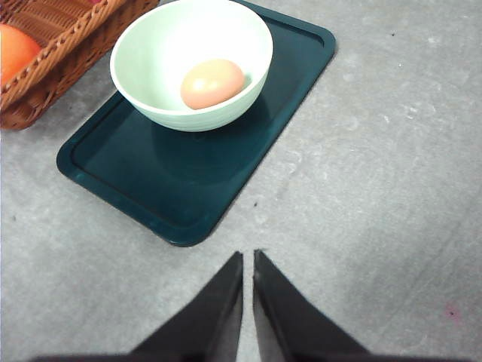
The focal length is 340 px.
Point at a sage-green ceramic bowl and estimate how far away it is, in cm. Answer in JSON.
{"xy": [181, 34], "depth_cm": 32.3}
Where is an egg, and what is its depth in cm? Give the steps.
Location: (215, 81)
Edge pixels: (180, 94), (241, 70)
Size in the image = √((241 - 180)² + (94 - 70)²) = 66 px
Actual size ≈ 5.7 cm
Distance = focal length · actual size / size in the image = 340 · 5.7 / 66 = 29.4 cm
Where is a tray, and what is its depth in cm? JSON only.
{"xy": [175, 180], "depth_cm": 29.2}
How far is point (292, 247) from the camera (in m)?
0.263
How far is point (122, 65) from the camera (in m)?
0.285
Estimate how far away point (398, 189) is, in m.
0.279
